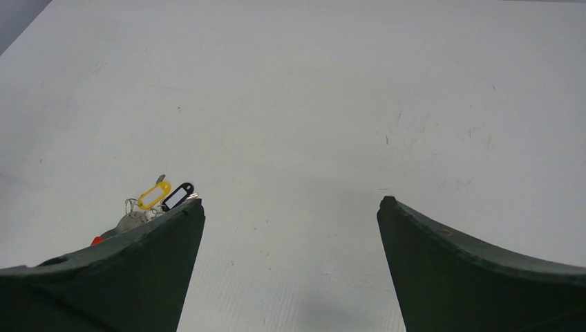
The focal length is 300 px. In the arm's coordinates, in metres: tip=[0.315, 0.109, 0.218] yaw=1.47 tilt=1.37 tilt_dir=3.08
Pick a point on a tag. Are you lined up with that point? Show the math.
Tag: pixel (151, 197)
Spot straight below the gripper: (327, 271)
Error right in the image ≈ -0.233 m
Error up in the image ≈ 0.102 m
Image right, in the arm's axes = (cos(yaw), sin(yaw)) = (cos(1.47), sin(1.47)) = (0.101, 0.995)
Image up, in the arm's axes = (-sin(yaw), cos(yaw)) = (-0.995, 0.101)
Move = error right * image right + error up * image up = -0.233 * (0.101, 0.995) + 0.102 * (-0.995, 0.101) = (-0.125, -0.222) m
Target = tip + move = (0.315, 0.109) + (-0.125, -0.222) = (0.190, -0.113) m
Length of the move = sqrt((-0.125)^2 + (-0.222)^2) = 0.255 m
Lined up (within 0.02 m)? 0.255 >= 0.02, so no
